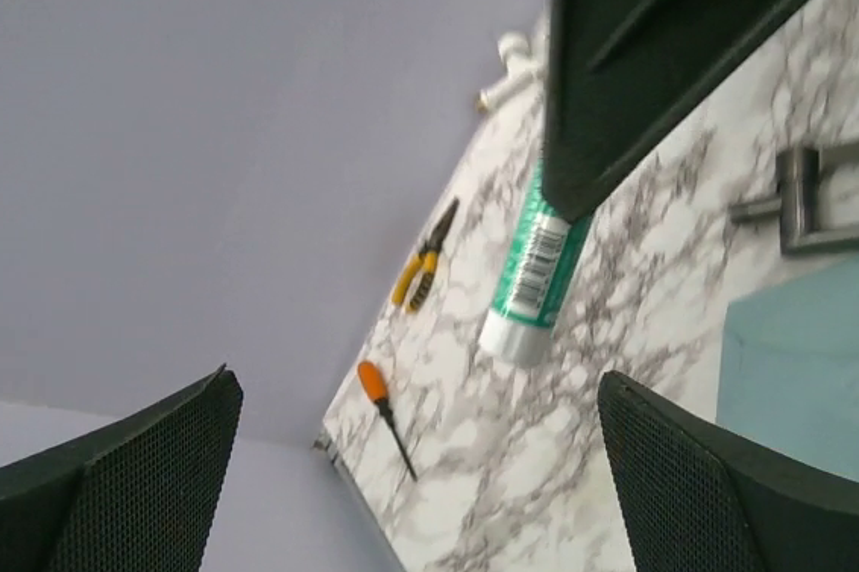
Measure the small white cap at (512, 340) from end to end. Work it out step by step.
Real size ~ 1.9 cm
Edge pixels: (481, 330), (545, 352)
Apparent size = sqrt((545 - 481)**2 + (352 - 330)**2) = 68 px
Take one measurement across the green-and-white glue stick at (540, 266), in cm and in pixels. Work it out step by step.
Real size ~ 1.8 cm
Edge pixels: (507, 255), (570, 276)
Apparent size = sqrt((570 - 507)**2 + (276 - 255)**2) = 66 px
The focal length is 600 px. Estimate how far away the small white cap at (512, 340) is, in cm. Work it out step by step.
Depth = focal length * real size / apparent size = 600 * 1.9 / 68 = 16.8 cm
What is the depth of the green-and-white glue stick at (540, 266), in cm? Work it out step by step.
Depth = focal length * real size / apparent size = 600 * 1.8 / 66 = 16.4 cm
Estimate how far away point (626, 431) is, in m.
0.130
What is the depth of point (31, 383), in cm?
66.0
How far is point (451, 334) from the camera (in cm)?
71.7
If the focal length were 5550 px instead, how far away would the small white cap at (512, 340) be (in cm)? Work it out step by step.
Depth = focal length * real size / apparent size = 5550 * 1.9 / 68 = 155.1 cm
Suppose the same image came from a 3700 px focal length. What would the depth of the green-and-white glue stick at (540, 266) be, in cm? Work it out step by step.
Depth = focal length * real size / apparent size = 3700 * 1.8 / 66 = 100.9 cm
